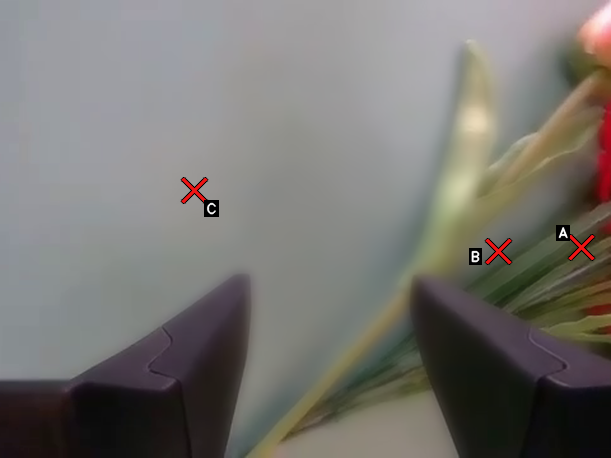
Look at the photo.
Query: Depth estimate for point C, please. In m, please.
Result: It's about 0.151 m away.
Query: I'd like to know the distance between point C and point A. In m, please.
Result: ~0.144 m
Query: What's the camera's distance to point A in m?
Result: 0.153 m from the camera.
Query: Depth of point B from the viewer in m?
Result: 0.167 m, roughly.
